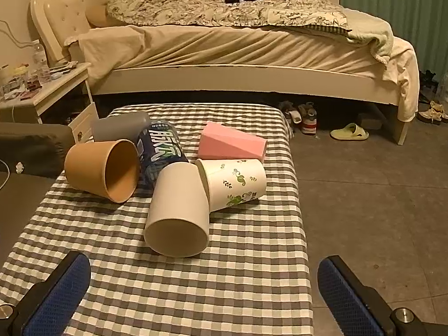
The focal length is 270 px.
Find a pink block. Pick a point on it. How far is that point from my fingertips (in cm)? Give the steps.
Where the fingertips would meet: at (207, 251), depth ≈ 12.9 cm
Pink block: at (221, 141), depth ≈ 39.6 cm
Ahead = object depth - fingertip depth = 39.6 - 12.9 = 26.7 cm
Right of the fingertips ≈ 2.3 cm
Down from the fingertips ≈ -8.7 cm
Straight-line distance = sqrt(ahead^2 + right^2 + down^2) = sqrt(26.7^2 + 2.3^2 + (-8.7)^2) = 28.2 cm
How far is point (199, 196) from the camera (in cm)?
30.6
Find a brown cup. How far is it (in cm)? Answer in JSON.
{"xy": [103, 169], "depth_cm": 32.8}
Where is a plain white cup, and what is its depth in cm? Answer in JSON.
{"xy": [177, 221], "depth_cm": 27.0}
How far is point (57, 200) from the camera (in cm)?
39.0
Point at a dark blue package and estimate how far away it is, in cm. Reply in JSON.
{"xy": [160, 149], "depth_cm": 36.4}
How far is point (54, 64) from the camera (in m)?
1.262
